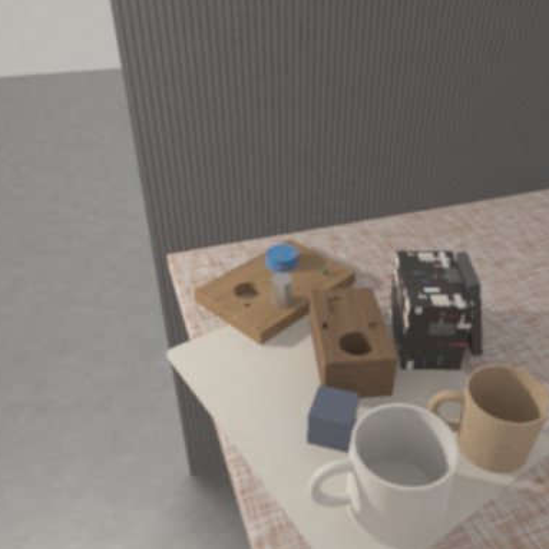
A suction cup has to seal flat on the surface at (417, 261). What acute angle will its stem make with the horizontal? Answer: 90°
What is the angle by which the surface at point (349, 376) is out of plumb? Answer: 0°
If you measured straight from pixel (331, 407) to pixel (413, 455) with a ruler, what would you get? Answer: 8.7 cm
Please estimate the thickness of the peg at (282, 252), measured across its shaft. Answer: 4.3 cm
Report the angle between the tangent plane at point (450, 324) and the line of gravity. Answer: 0°
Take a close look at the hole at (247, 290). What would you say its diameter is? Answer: 3.6 cm
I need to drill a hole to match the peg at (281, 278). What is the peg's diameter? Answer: 2.5 cm
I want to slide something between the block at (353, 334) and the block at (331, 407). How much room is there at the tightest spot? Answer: 1.7 cm
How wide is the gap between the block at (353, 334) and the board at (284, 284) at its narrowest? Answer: 1.7 cm
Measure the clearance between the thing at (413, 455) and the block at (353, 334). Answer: 8.2 cm
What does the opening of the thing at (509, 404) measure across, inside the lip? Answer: 7.1 cm
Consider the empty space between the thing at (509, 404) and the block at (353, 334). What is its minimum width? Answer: 5.6 cm
